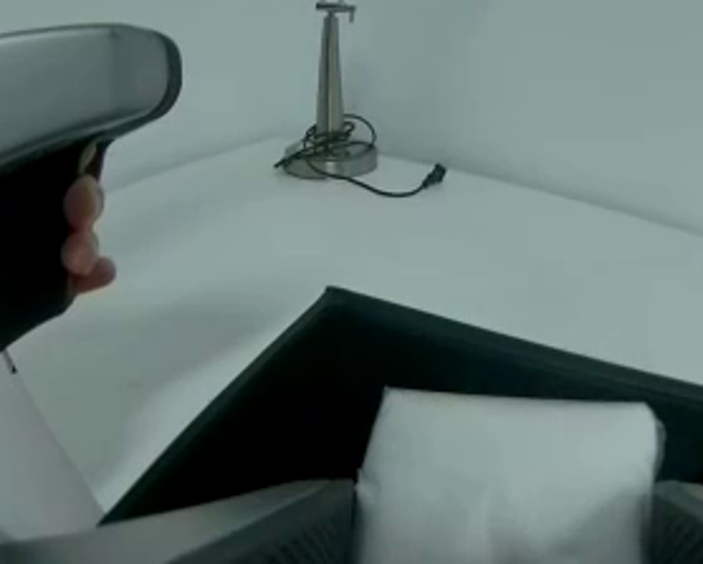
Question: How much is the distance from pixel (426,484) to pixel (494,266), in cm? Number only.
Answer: 31.0

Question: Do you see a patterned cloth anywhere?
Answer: No.

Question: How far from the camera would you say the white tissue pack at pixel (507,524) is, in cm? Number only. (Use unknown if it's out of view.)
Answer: 7.1

